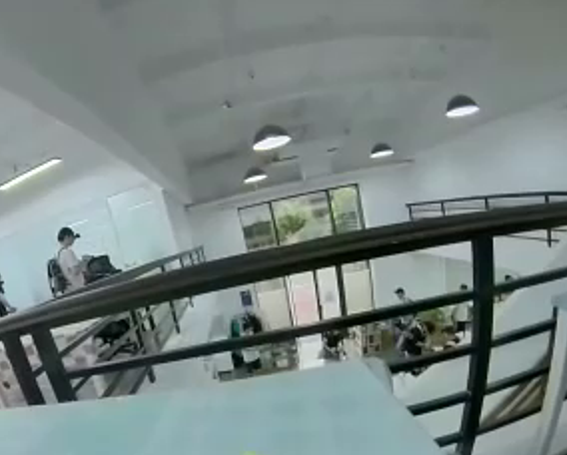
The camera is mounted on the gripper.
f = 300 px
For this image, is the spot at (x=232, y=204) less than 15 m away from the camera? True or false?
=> true
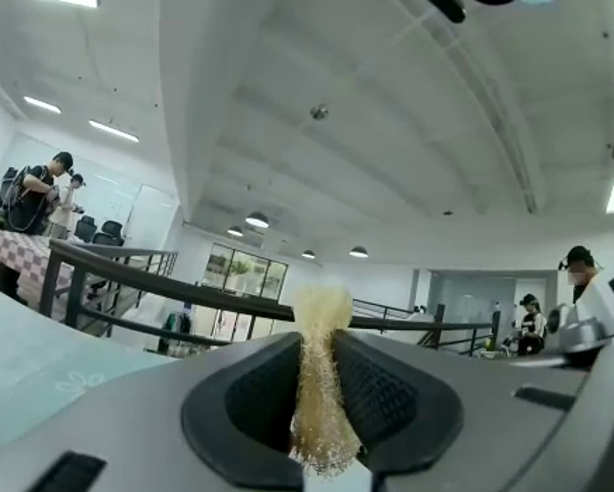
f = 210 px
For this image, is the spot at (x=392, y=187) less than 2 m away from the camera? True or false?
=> false
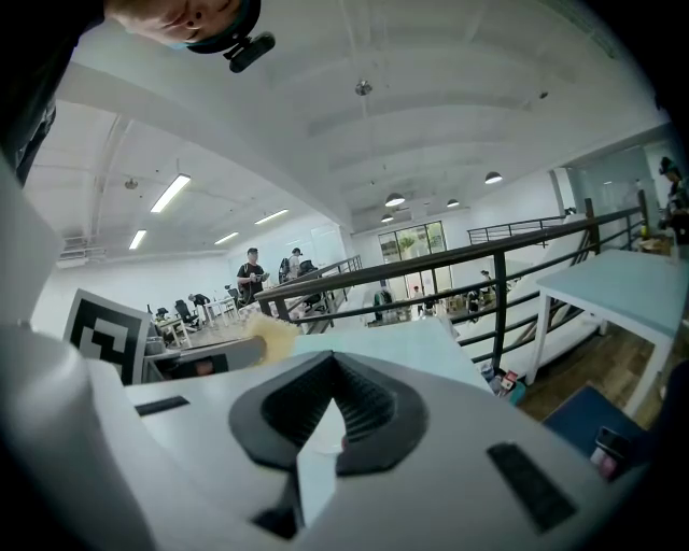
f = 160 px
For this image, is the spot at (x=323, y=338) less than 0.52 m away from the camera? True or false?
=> false
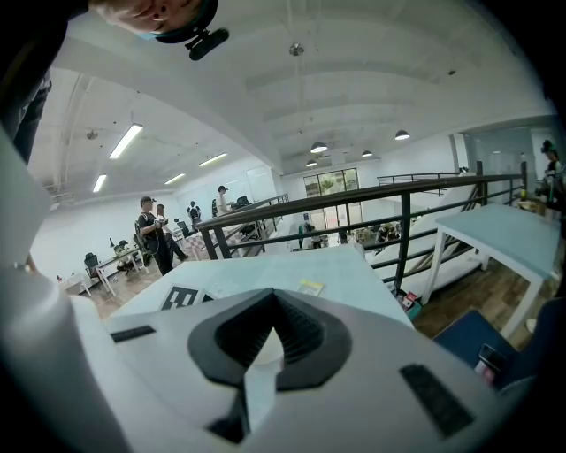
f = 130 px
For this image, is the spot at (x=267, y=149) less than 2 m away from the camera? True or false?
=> false
